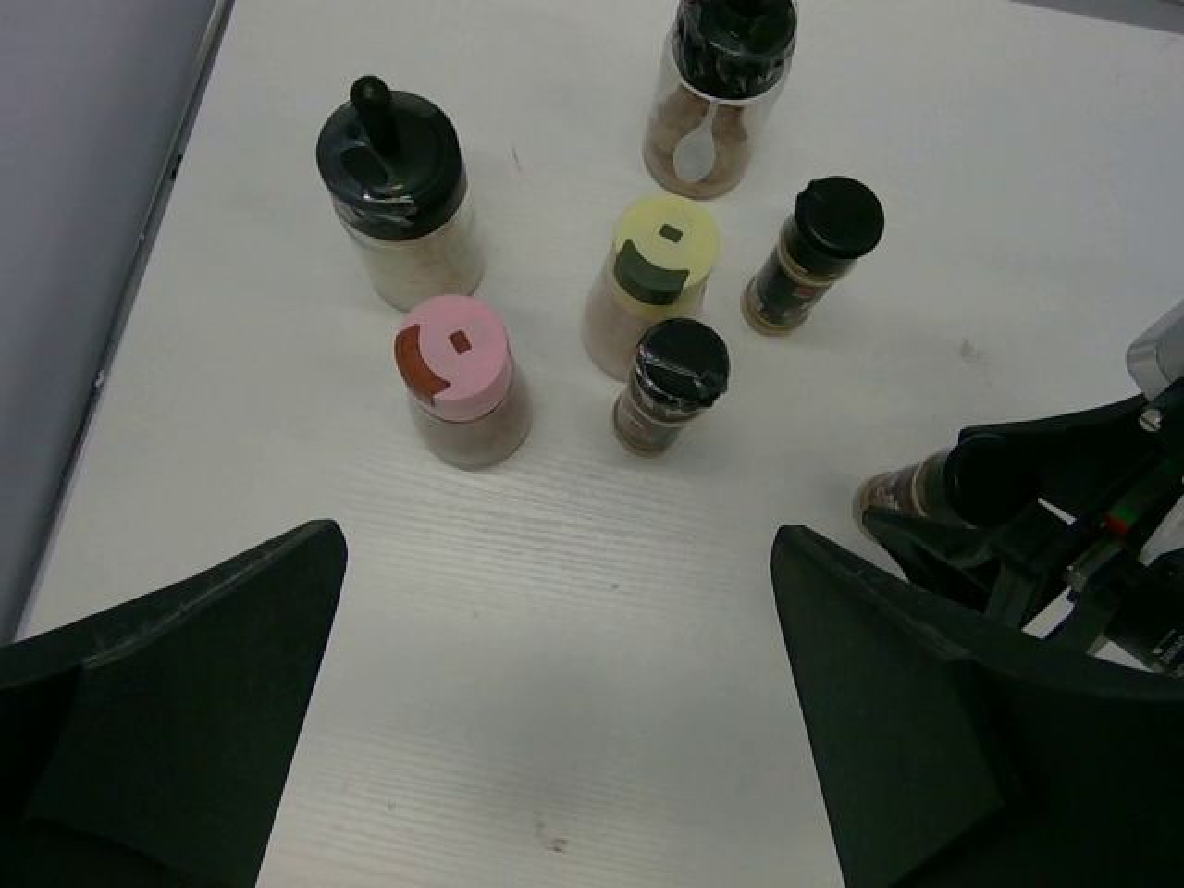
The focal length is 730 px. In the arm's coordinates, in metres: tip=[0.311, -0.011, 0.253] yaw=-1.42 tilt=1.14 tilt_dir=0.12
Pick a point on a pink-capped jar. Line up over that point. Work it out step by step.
Pink-capped jar: pixel (459, 380)
Going straight down, the gripper lands at: (540, 601)
Offset right in the picture ≈ -0.035 m
Offset up in the picture ≈ 0.081 m
Picture right, in the arm's axes = (cos(yaw), sin(yaw)) = (cos(-1.42), sin(-1.42)) = (0.150, -0.989)
Picture up, in the arm's axes = (-sin(yaw), cos(yaw)) = (0.989, 0.150)
Move = offset right * picture right + offset up * picture up = -0.035 * (0.150, -0.989) + 0.081 * (0.989, 0.150) = (0.075, 0.047) m
New position = tip + move = (0.311, -0.011) + (0.075, 0.047) = (0.386, 0.036) m
Distance to move = sqrt(0.075^2 + 0.047^2) = 0.089 m
Lined up before moving (within 0.02 m)? 0.089 >= 0.02, so no
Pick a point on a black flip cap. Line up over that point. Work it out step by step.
Black flip cap: pixel (393, 195)
Going straight down, the gripper lands at: (540, 601)
Offset right in the picture ≈ -0.067 m
Offset up in the picture ≈ 0.160 m
Picture right, in the arm's axes = (cos(yaw), sin(yaw)) = (cos(-1.42), sin(-1.42)) = (0.150, -0.989)
Picture up, in the arm's axes = (-sin(yaw), cos(yaw)) = (0.989, 0.150)
Move = offset right * picture right + offset up * picture up = -0.067 * (0.150, -0.989) + 0.160 * (0.989, 0.150) = (0.148, 0.090) m
New position = tip + move = (0.311, -0.011) + (0.148, 0.090) = (0.459, 0.079) m
Distance to move = sqrt(0.148^2 + 0.090^2) = 0.173 m
Lined up before moving (within 0.02 m)? 0.173 >= 0.02, so no
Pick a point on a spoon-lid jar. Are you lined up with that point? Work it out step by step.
Spoon-lid jar: pixel (727, 84)
Going straight down, the gripper lands at: (540, 601)
Offset right in the picture ≈ 0.083 m
Offset up in the picture ≈ 0.237 m
Picture right, in the arm's axes = (cos(yaw), sin(yaw)) = (cos(-1.42), sin(-1.42)) = (0.150, -0.989)
Picture up, in the arm's axes = (-sin(yaw), cos(yaw)) = (0.989, 0.150)
Move = offset right * picture right + offset up * picture up = 0.083 * (0.150, -0.989) + 0.237 * (0.989, 0.150) = (0.247, -0.047) m
New position = tip + move = (0.311, -0.011) + (0.247, -0.047) = (0.558, -0.058) m
Distance to move = sqrt(0.247^2 + (-0.047)^2) = 0.251 m
Lined up (within 0.02 m)? 0.251 >= 0.02, so no
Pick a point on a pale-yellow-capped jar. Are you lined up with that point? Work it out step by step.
Pale-yellow-capped jar: pixel (650, 278)
Going straight down, the gripper lands at: (540, 601)
Offset right in the picture ≈ 0.042 m
Offset up in the picture ≈ 0.128 m
Picture right, in the arm's axes = (cos(yaw), sin(yaw)) = (cos(-1.42), sin(-1.42)) = (0.150, -0.989)
Picture up, in the arm's axes = (-sin(yaw), cos(yaw)) = (0.989, 0.150)
Move = offset right * picture right + offset up * picture up = 0.042 * (0.150, -0.989) + 0.128 * (0.989, 0.150) = (0.133, -0.022) m
New position = tip + move = (0.311, -0.011) + (0.133, -0.022) = (0.444, -0.033) m
Distance to move = sqrt(0.133^2 + (-0.022)^2) = 0.135 m
Lined up (within 0.02 m)? 0.135 >= 0.02, so no
